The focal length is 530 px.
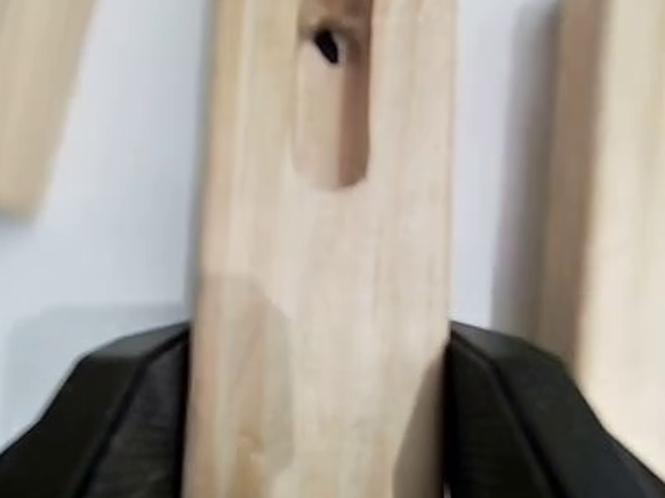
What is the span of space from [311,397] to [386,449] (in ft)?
0.045

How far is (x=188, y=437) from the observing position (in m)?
0.075

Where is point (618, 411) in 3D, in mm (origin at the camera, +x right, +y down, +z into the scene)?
(48, 28, 90)

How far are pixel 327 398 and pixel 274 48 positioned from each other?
0.057m

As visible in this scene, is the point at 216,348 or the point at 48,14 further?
the point at 48,14

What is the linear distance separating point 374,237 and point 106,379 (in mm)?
44

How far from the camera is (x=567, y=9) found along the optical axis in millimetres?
117

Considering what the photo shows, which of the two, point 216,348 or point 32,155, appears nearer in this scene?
point 216,348

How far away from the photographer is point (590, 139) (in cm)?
10.1

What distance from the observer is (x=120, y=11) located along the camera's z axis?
0.383 ft

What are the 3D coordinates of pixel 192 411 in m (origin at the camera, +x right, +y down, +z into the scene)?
(-0.021, 0.024, 0.076)

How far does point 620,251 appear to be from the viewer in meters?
0.096

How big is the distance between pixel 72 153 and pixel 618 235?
10.6cm

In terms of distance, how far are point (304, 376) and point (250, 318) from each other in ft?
0.040

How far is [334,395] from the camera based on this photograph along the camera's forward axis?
0.078 metres

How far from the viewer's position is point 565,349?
0.095 metres

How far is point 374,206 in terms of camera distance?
85 mm

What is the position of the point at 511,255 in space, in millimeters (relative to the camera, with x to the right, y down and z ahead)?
(34, 2, 105)

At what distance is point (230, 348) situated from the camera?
0.257ft

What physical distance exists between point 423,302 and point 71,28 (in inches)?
3.43

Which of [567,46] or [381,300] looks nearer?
[381,300]
